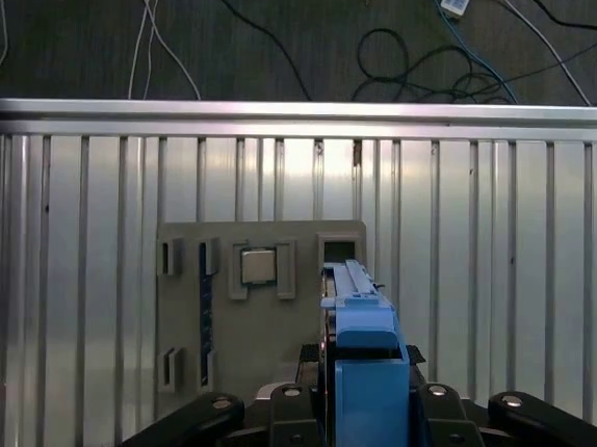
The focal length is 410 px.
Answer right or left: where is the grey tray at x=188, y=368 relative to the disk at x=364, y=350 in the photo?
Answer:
Left.
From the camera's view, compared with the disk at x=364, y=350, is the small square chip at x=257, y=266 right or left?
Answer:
Left.
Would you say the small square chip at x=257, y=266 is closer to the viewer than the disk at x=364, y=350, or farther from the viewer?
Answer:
Farther.
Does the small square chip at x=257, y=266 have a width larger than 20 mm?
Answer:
Yes.
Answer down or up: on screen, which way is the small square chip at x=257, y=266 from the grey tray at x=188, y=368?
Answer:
Up.
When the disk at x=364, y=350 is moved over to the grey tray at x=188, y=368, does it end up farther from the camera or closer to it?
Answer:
Farther.
